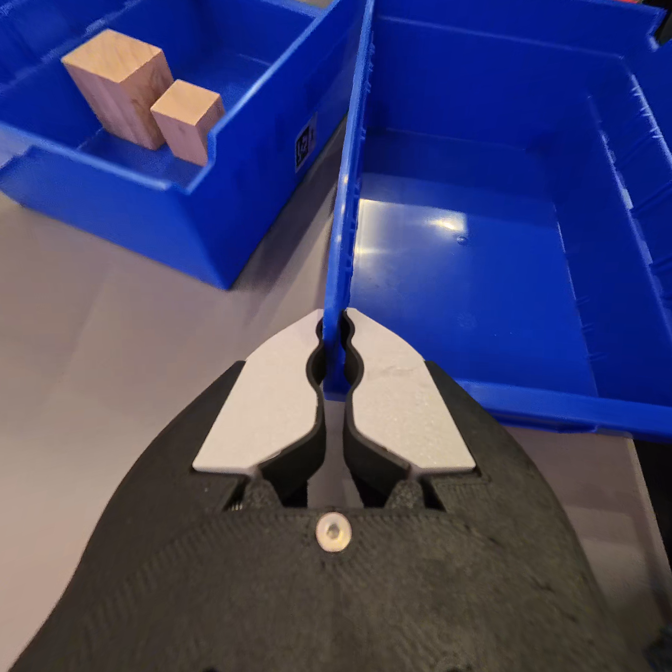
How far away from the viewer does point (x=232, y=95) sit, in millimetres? Around 284 mm
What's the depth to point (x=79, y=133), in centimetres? Around 24.0 cm
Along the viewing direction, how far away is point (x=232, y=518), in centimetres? Around 5.0 cm
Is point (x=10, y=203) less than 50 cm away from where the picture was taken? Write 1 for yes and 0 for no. 1
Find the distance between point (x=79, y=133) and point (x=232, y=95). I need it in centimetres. Around 14.1 cm
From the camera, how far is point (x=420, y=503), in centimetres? Around 5.6 cm
